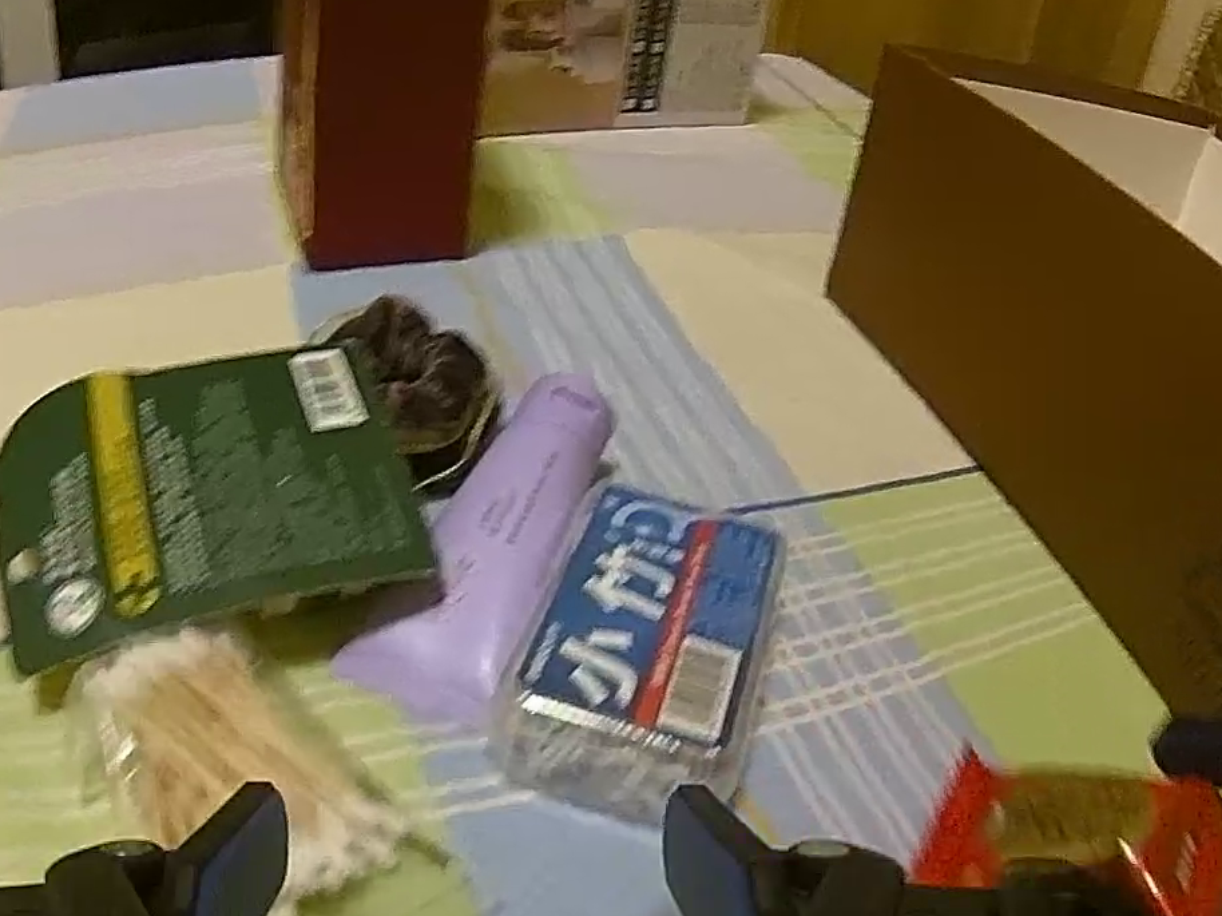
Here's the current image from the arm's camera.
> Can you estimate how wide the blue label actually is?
2 inches
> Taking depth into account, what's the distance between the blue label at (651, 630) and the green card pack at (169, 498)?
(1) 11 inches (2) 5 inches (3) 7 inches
(2)
